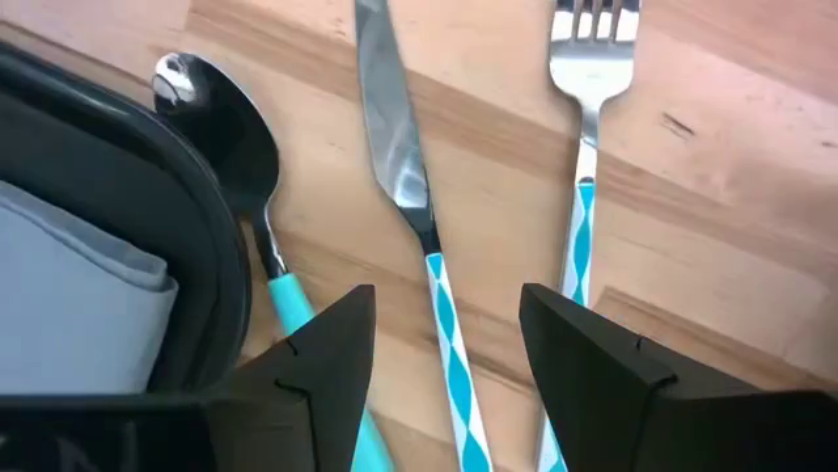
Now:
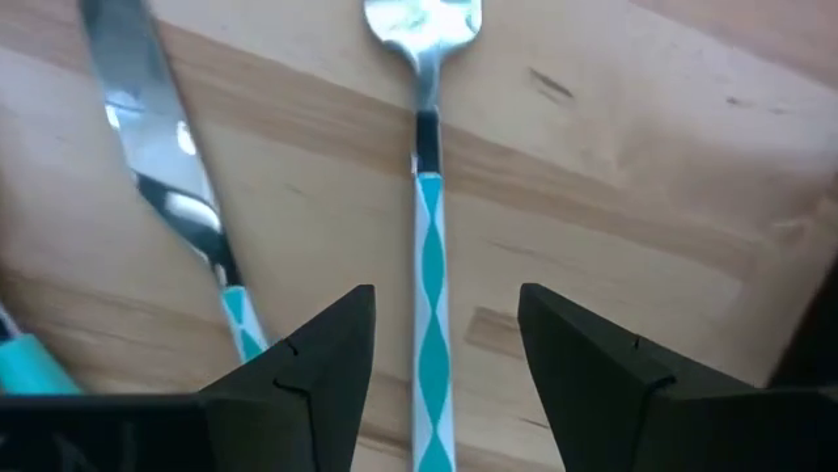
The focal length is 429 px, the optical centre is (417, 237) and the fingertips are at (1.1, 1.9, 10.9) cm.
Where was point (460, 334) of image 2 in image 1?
[592, 304]
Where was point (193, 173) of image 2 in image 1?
[416, 173]
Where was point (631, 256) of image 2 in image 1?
[732, 258]
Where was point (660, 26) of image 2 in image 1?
[769, 87]
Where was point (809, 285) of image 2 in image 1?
out of view
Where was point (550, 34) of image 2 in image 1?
[682, 89]
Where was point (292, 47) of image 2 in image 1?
[494, 90]
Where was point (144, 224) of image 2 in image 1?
[375, 204]
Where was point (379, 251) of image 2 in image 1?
[538, 237]
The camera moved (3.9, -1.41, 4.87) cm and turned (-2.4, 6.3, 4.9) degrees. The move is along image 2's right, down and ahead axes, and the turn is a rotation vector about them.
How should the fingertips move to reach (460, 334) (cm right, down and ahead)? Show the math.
In image 1: (592, 304)
Lens distortion: small
Without the rotation = (592, 304) rotated by (2.4, -6.3, -4.9) degrees = (543, 271)
Parallax in x = 543 - 460 = 83 px
Pixels from centre = 543 - 417 = 126 px
Depth = (focal length * move right - pixels from centre * move ahead) / parallax = (429 * 3.9 - 126 * 4.87) / 83 = (1673.1 - 613.62) / 83 = 1059.48 / 83 = 12.8 cm
Right of the camera = (x - centre x) * depth / focal length = (460 - 417) * 12.8 / 429 = 1.3 cm
Down from the camera = (y - centre y) * depth / focal length = (334 - 237) * 12.8 / 429 = 2.9 cm
From the fingertips = (right, down, depth) - fingertips = (1.3, 2.9, 12.8) - (1.1, 1.9, 10.9) = (0.2, 1.0, 1.9) cm
Between the fingers? maybe
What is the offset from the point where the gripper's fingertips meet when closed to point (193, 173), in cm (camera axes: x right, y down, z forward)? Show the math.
In image 1: (416, 173)
Lens distortion: small
Without the rotation = (416, 173) rotated by (2.4, -6.3, -4.9) degrees = (362, 156)
Parallax in x = 362 - 193 = 169 px
Pixels from centre = 362 - 417 = -55 px
Depth = (focal length * move right - pixels from centre * move ahead) / parallax = (429 * 3.9 - (-55) * 4.87) / 169 = (1673.1 - (-267.85)) / 169 = 1940.95 / 169 = 11.5 cm
Right of the camera = (x - centre x) * depth / focal length = (193 - 417) * 11.5 / 429 = -6.0 cm
Down from the camera = (y - centre y) * depth / focal length = (173 - 237) * 11.5 / 429 = -1.7 cm
From the fingertips = (right, down, depth) - fingertips = (-6.0, -1.7, 11.5) - (1.1, 1.9, 10.9) = (-7.1, -3.6, 0.6) cm
Between the fingers? no
